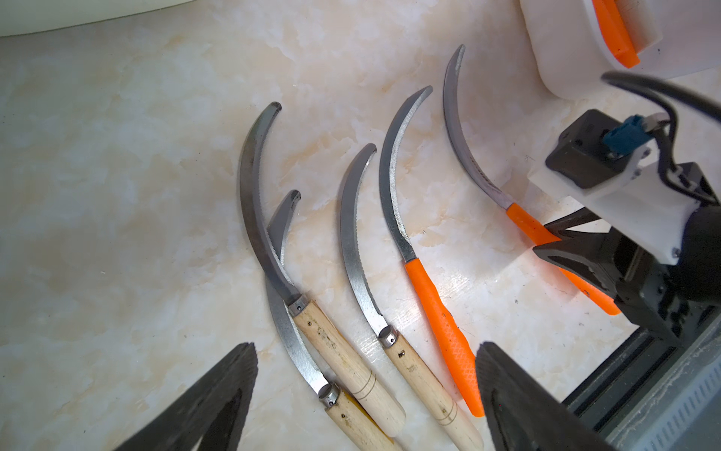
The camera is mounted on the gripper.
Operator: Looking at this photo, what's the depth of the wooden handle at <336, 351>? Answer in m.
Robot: Somewhere near 0.201 metres.
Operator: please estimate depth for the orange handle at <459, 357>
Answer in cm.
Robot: 22.9 centimetres, roughly.
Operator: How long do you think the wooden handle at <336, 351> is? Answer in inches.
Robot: Best guess, 4.8 inches.
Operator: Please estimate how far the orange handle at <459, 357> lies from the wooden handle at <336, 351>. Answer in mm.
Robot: About 113 millimetres, straight-line.
